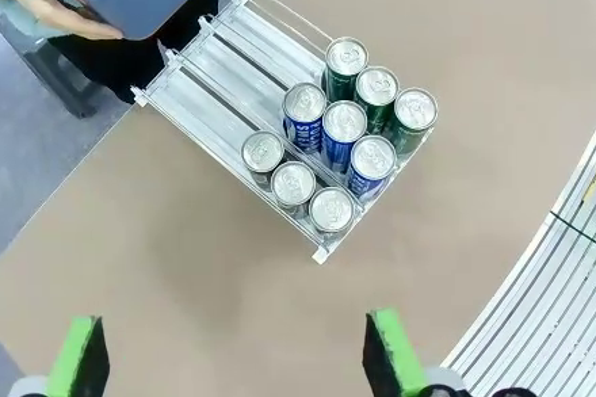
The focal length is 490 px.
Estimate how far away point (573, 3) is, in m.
0.682
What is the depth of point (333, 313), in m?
0.630
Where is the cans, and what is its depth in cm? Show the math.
Position in the image: (337, 148)
Edges: (323, 135), (360, 137)
Apparent size = sqrt((360 - 323)^2 + (137 - 135)^2) = 37 px
Physical size ≈ 4.2 cm
Distance = focal length * physical size / apparent size = 490 * 4.2 / 37 = 55.6 cm
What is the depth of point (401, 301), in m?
0.619
